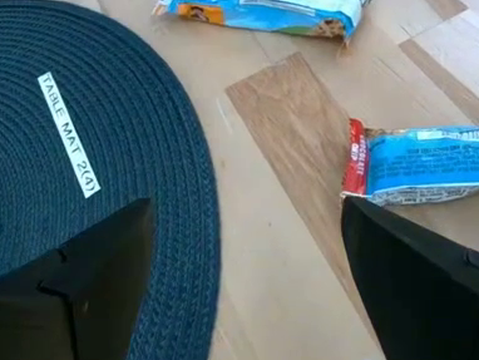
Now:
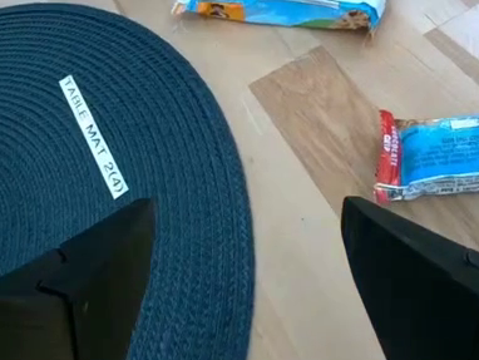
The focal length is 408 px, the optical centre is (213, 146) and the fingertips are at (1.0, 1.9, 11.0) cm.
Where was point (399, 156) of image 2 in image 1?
[366, 165]
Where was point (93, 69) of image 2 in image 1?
[72, 67]
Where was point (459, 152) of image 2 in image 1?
[422, 163]
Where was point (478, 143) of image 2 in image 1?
[441, 155]
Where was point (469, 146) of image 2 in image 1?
[432, 157]
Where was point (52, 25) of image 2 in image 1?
[33, 21]
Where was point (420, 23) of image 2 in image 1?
[395, 33]
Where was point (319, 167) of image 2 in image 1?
[288, 173]
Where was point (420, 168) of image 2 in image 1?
[385, 178]
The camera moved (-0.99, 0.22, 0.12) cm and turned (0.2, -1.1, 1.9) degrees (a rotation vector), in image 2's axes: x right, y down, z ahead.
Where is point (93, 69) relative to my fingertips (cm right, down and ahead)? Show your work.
In image 1: (72, 67)
Lens distortion: small
Without the rotation = (72, 67) rotated by (-0.2, 1.1, -1.9) degrees = (78, 74)
Disparity in x = 78 - 93 = -15 px
Pixels from centre = 78 - 213 = -135 px
Depth = (focal length * move right - pixels from centre * move ahead) / disparity = (408 * (-0.99) - (-135) * 0.12) / (-15) = (-403.92 - (-16.2)) / (-15) = -387.72 / (-15) = 25.8 cm
Right of the camera = (x - centre x) * depth / focal length = (93 - 213) * 25.8 / 408 = -7.6 cm
Down from the camera = (y - centre y) * depth / focal length = (69 - 146) * 25.8 / 408 = -4.9 cm
From the fingertips = (right, down, depth) - fingertips = (-7.6, -4.9, 25.8) - (1.0, 1.9, 11.0) = (-8.6, -6.8, 14.8) cm
Between the fingers? no
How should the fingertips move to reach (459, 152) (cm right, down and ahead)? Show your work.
In image 1: (422, 163)
Lens distortion: small
Without the rotation = (422, 163) rotated by (-0.2, 1.1, -1.9) degrees = (432, 157)
Disparity in x = 432 - 459 = -27 px
Pixels from centre = 432 - 213 = 219 px
Depth = (focal length * move right - pixels from centre * move ahead) / disparity = (408 * (-0.99) - 219 * 0.12) / (-27) = (-403.92 - 26.28) / (-27) = -430.2 / (-27) = 15.9 cm
Right of the camera = (x - centre x) * depth / focal length = (459 - 213) * 15.9 / 408 = 9.6 cm
Down from the camera = (y - centre y) * depth / focal length = (152 - 146) * 15.9 / 408 = 0.2 cm
From the fingertips = (right, down, depth) - fingertips = (9.6, 0.2, 15.9) - (1.0, 1.9, 11.0) = (8.6, -1.7, 4.9) cm
Between the fingers? no
